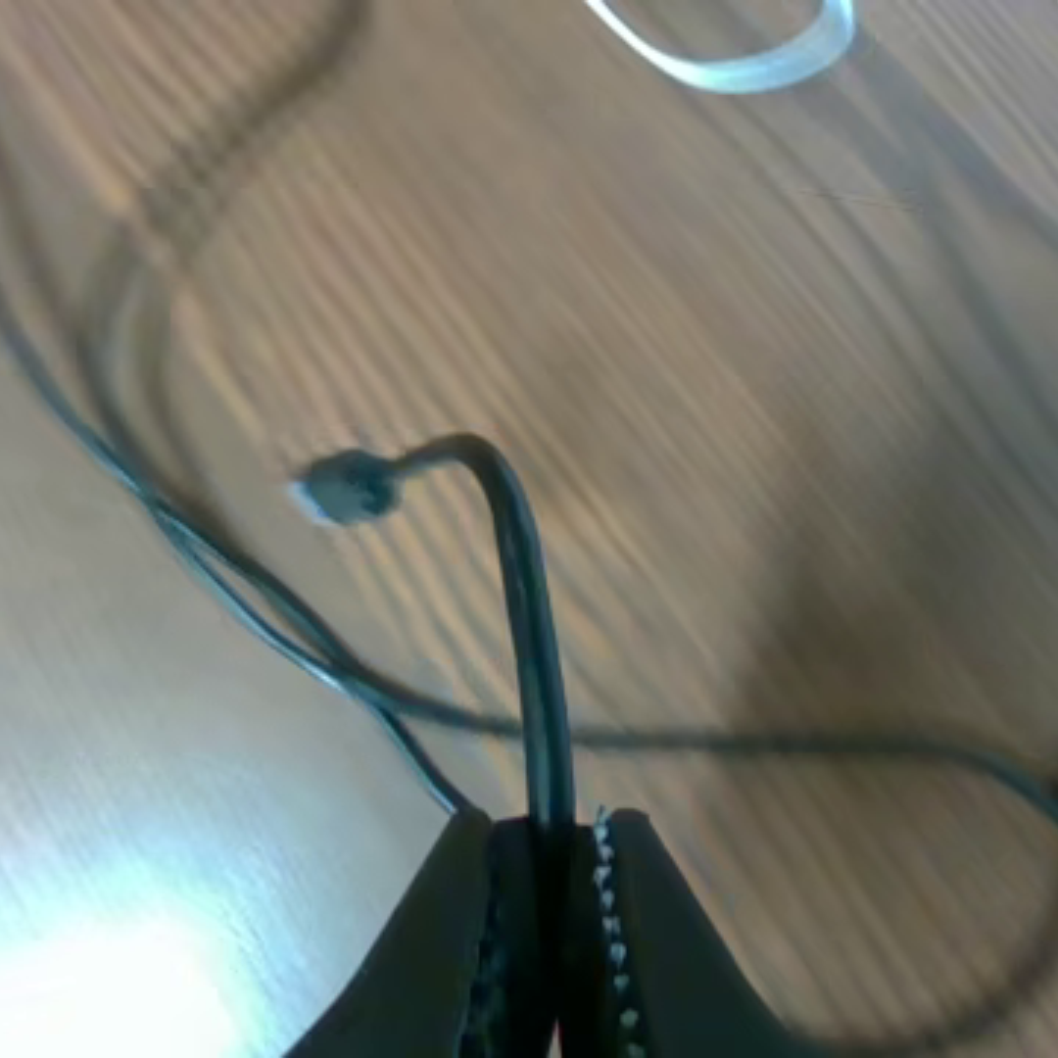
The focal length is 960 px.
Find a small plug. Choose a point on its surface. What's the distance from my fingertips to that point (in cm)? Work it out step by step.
Where the fingertips would meet: at (544, 868), depth ≈ 9.5 cm
Small plug: at (348, 483), depth ≈ 29.8 cm
Ahead = object depth − fingertip depth = 29.8 − 9.5 = 20.3 cm
Right of the fingertips ≈ -6.3 cm
Down from the fingertips ≈ -4.8 cm
Straight-line distance = √(ahead² + right² + down²) = √(20.3² + (-6.3)² + (-4.8)²) = 21.8 cm
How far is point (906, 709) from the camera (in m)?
0.293
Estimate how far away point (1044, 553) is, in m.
0.309
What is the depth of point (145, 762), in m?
0.272
